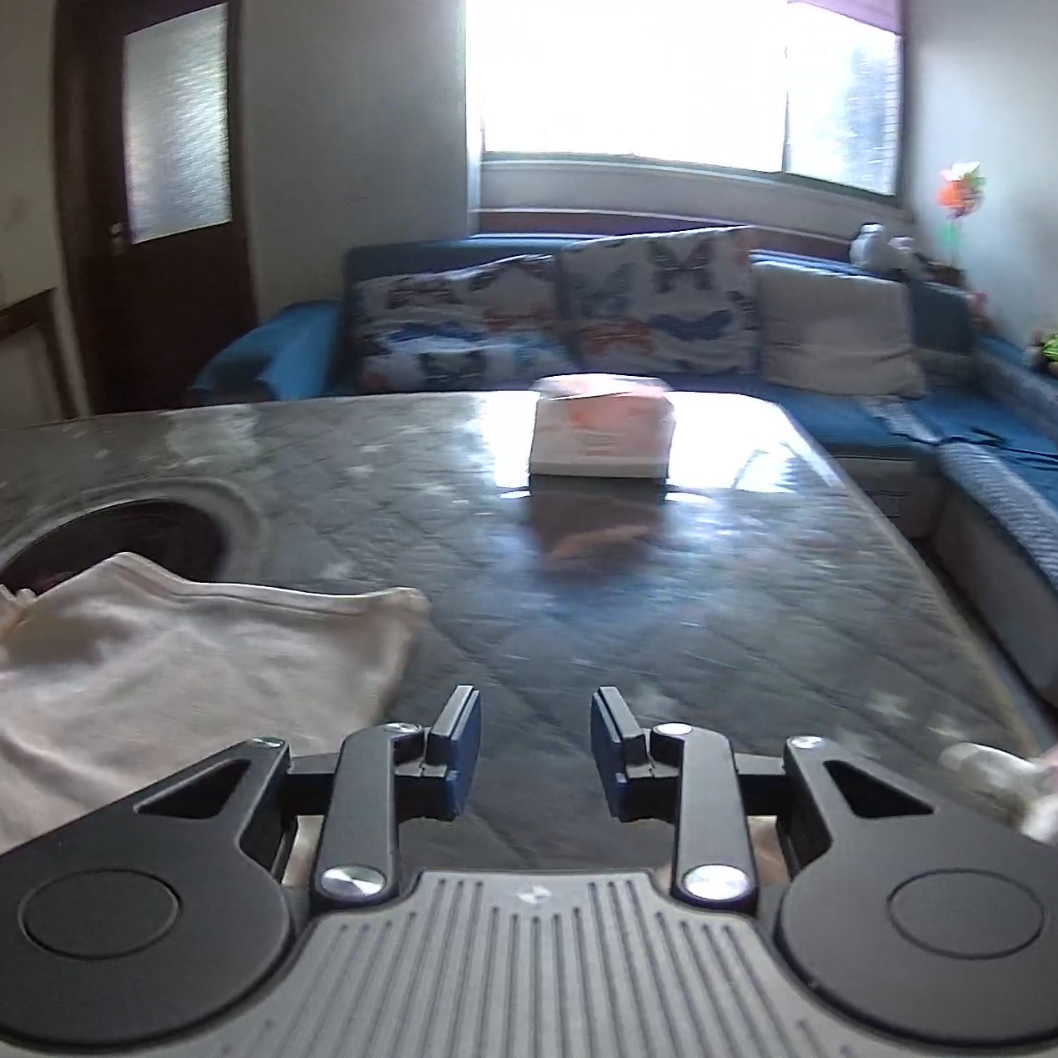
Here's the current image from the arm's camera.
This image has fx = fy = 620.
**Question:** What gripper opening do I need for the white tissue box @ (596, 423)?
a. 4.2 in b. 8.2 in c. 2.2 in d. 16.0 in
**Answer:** a.

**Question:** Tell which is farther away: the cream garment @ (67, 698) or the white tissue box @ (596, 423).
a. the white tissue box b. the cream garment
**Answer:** a.

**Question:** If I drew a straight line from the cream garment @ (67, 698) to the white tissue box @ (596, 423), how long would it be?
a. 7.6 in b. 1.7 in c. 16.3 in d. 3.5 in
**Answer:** c.

